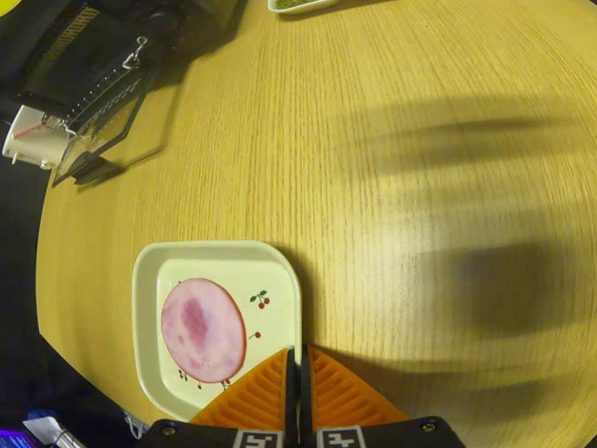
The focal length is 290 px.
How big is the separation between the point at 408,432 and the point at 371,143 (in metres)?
0.15

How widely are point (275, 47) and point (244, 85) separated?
2.00 inches

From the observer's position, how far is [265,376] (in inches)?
4.33

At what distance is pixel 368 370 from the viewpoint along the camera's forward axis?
0.13m

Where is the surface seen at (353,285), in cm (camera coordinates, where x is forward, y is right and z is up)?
(14.1, 2.8, -3.6)

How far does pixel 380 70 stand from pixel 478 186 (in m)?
0.10

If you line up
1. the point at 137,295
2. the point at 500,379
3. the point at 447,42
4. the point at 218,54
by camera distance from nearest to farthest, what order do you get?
the point at 500,379
the point at 447,42
the point at 137,295
the point at 218,54

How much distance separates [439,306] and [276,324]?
0.09 metres

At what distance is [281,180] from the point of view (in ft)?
0.57

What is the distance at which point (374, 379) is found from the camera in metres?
0.12

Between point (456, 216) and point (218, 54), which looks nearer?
point (456, 216)

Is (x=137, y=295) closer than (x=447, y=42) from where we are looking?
No

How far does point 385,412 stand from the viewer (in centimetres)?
7.9

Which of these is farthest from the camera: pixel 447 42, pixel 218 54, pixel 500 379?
pixel 218 54

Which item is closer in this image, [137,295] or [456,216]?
[456,216]

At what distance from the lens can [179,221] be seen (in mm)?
212

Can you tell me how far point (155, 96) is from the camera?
28.6 centimetres

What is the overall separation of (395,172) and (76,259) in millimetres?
413

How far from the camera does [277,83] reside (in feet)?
0.63

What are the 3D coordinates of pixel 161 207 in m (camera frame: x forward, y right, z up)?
(0.226, -0.118, 0.017)

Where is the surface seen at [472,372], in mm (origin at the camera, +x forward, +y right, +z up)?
(103, 86, -81)

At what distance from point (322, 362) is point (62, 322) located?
1.559ft

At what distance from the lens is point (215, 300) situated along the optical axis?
0.564ft
